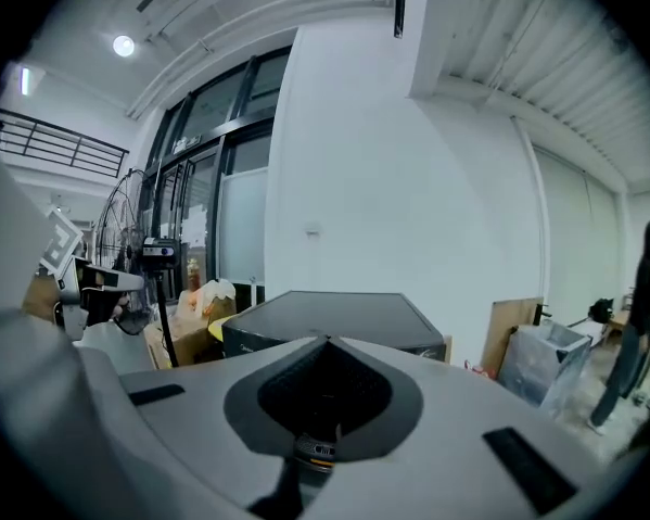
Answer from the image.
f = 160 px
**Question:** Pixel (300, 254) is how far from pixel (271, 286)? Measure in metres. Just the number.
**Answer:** 0.317

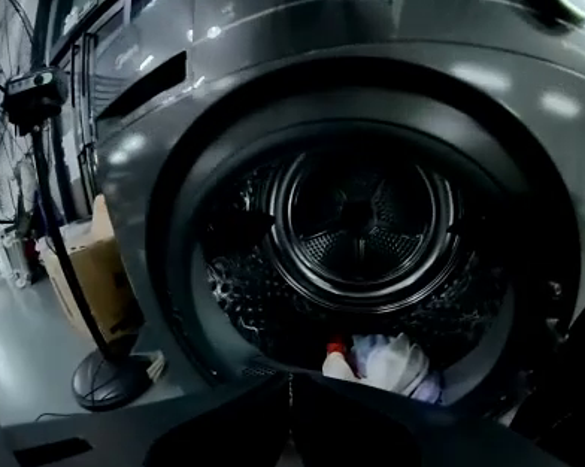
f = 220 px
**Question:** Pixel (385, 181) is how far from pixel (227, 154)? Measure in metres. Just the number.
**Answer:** 0.525

